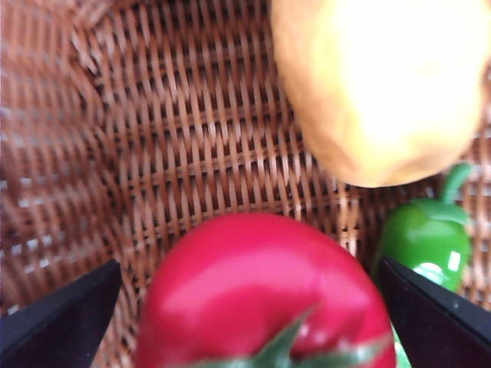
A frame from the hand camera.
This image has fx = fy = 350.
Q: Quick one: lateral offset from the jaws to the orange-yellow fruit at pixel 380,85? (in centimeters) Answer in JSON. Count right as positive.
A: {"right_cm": 3}
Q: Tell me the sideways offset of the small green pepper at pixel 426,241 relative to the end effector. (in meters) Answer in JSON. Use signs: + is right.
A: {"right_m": 0.06}
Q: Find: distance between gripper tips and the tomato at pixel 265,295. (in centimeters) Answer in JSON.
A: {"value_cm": 4}
